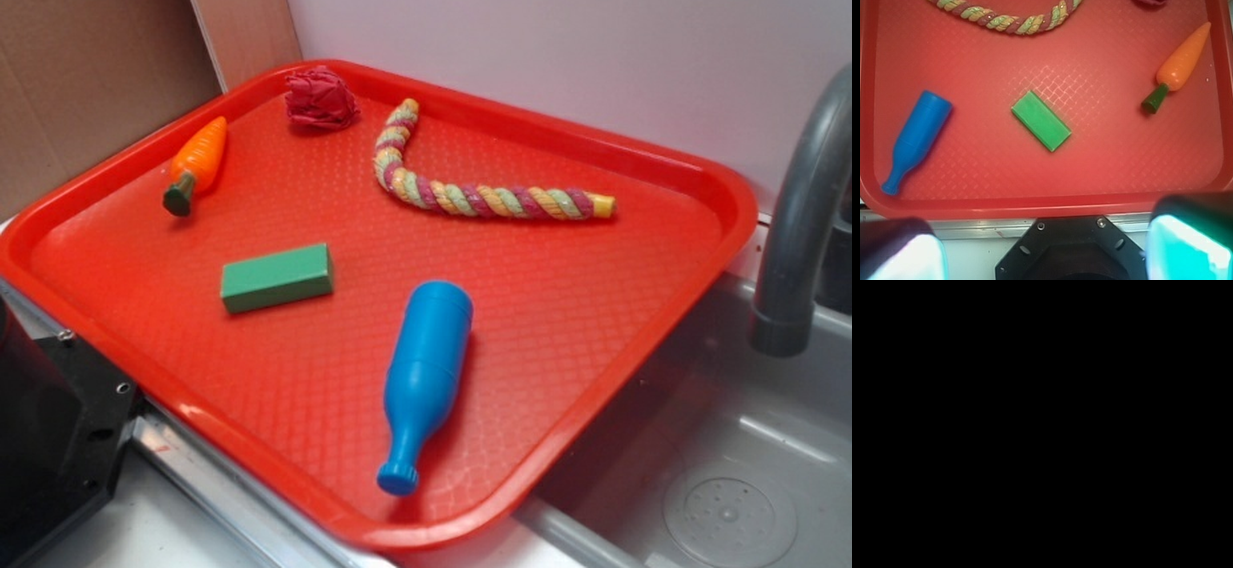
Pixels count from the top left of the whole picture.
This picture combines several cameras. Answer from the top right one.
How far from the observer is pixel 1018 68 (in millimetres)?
298

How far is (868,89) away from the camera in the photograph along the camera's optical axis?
0.288 metres

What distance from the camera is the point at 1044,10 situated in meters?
0.302

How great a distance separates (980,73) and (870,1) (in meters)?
0.148

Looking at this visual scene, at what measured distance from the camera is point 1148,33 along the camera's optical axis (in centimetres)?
30.2

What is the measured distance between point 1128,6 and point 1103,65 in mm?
75

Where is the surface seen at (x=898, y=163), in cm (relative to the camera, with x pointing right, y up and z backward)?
(-14.5, -2.3, -27.2)

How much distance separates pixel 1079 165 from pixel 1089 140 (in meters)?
0.028

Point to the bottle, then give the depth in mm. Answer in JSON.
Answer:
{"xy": [918, 140], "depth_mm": 270}

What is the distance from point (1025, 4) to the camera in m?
0.302

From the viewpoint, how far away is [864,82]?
0.933ft

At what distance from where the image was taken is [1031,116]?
283mm

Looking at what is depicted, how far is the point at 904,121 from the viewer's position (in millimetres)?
292

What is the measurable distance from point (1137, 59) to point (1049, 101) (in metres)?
0.107

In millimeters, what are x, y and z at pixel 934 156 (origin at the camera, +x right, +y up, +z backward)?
(-116, -17, -290)
